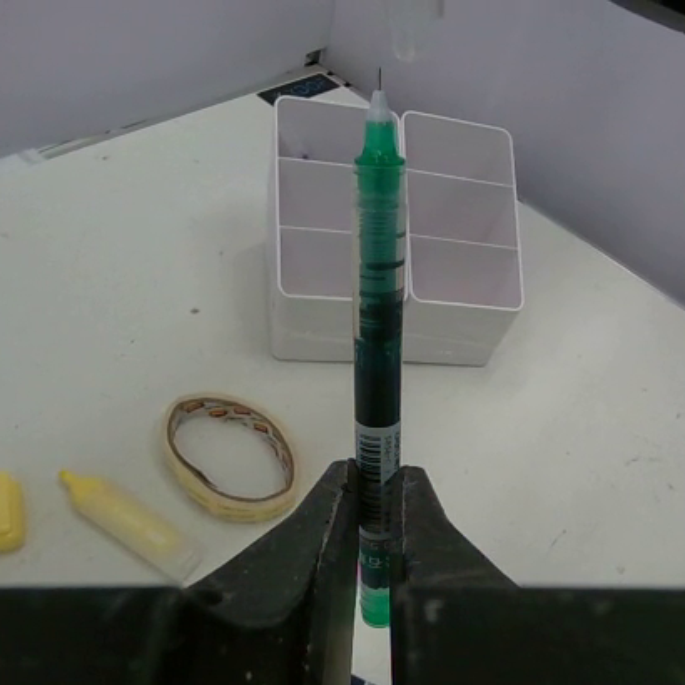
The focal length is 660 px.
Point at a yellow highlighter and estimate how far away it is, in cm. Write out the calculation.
Pixel: (99, 500)
Endpoints: (61, 471), (193, 568)
Apparent size = sqrt((193 - 61)**2 + (568 - 471)**2) = 164 px
Real size ~ 10.2 cm
Depth = focal length * real size / apparent size = 660 * 10.2 / 164 = 41.0 cm
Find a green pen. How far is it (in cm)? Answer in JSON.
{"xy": [380, 166], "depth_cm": 10.9}
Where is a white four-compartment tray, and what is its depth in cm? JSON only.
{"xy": [461, 266], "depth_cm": 52.4}
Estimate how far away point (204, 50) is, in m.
0.693
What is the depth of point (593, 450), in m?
0.535
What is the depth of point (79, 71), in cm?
59.8
